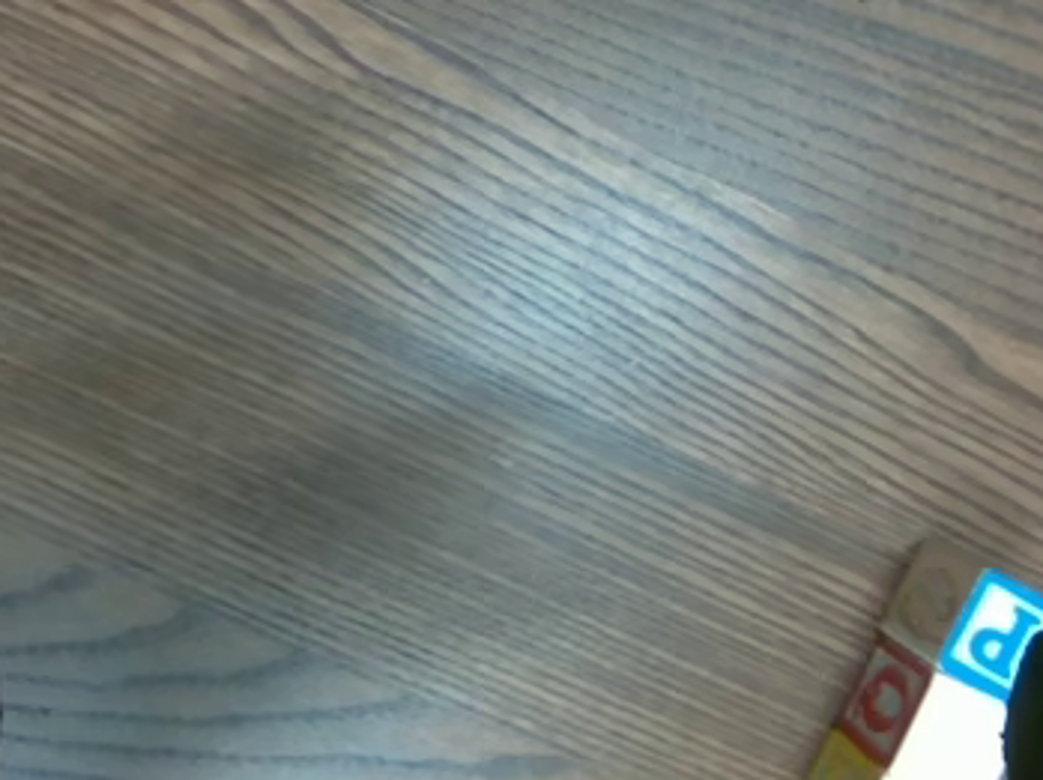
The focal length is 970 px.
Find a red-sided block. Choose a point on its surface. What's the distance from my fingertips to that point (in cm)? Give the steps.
Where the fingertips would meet: pixel (477, 687), depth ≈ 9.5 cm
Red-sided block: pixel (892, 685), depth ≈ 26.6 cm
Forward = object depth − fingertip depth = 26.6 − 9.5 = 17.1 cm
Right of the fingertips ≈ 11.2 cm
Down from the fingertips ≈ 6.0 cm
Straight-line distance = √(forward² + right² + down²) = √(17.1² + 11.2² + 6.0²) = 21.3 cm
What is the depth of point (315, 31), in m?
0.253
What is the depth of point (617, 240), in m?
0.266
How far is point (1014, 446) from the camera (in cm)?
28.5
